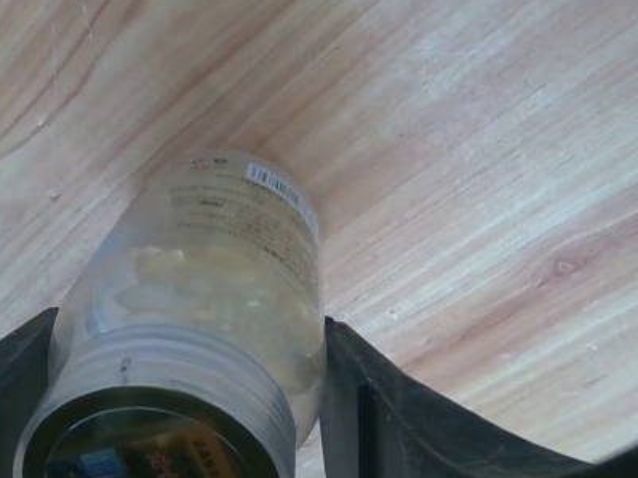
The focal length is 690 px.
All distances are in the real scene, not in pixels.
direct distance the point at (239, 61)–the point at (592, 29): 81 millimeters.
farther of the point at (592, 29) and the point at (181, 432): The point at (592, 29).
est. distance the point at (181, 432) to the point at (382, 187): 101 millimeters.
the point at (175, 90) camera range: 167 millimeters.
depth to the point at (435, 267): 189 millimeters.
